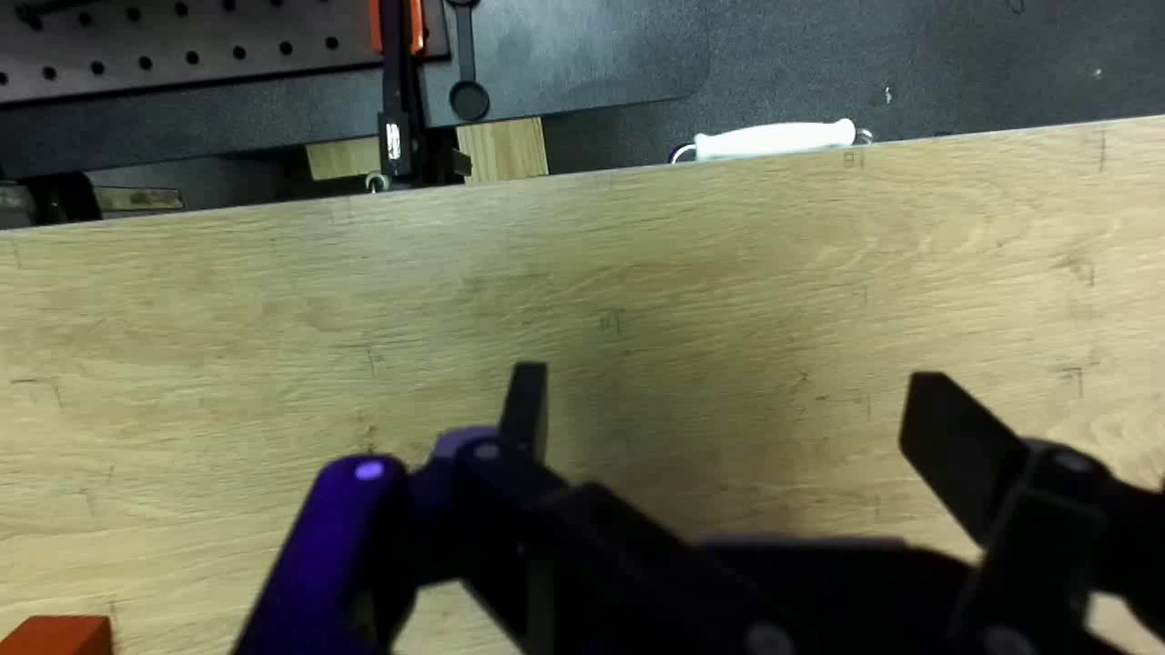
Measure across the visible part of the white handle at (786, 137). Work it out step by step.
True size ≈ 9.1 cm
Opposite edges: (695, 147), (855, 130)
Size in the image = √((855 − 695)² + (147 − 130)²) = 161 px
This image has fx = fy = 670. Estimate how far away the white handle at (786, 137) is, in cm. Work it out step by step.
Distance = focal length × true size ÷ size in the image = 670 × 9.1 ÷ 161 = 37.9 cm
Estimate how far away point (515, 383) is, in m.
0.148
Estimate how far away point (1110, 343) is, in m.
0.378
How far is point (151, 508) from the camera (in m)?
0.340
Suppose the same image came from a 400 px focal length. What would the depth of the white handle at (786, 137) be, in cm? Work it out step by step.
Distance = focal length × true size ÷ size in the image = 400 × 9.1 ÷ 161 = 22.6 cm
